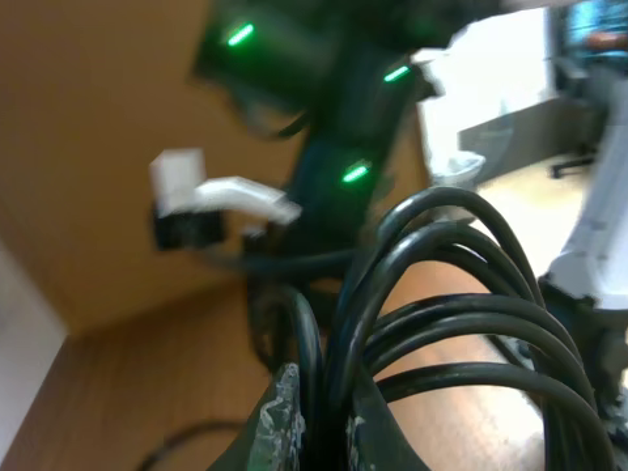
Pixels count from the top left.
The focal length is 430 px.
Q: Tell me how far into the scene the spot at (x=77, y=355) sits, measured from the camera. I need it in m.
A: 0.843
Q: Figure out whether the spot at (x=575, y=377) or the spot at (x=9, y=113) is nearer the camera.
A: spot at (x=575, y=377)
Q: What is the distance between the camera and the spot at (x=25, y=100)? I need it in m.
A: 0.737
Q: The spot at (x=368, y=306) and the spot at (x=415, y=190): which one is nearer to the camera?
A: spot at (x=368, y=306)
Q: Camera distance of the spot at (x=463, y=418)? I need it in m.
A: 0.494
